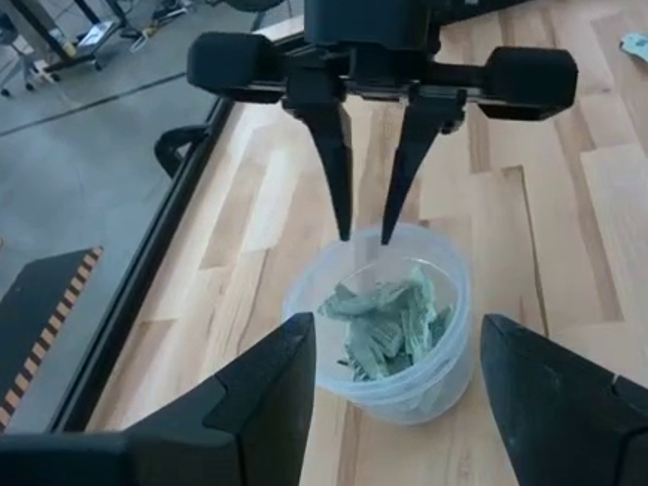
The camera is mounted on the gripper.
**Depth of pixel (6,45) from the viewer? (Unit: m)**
roughly 4.371 m

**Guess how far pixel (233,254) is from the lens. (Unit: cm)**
roughly 46.6 cm

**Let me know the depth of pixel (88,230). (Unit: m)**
roughly 2.357 m

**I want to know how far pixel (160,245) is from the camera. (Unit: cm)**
roughly 51.0 cm

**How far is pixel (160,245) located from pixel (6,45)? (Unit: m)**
roughly 4.950 m

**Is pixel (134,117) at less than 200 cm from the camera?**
no

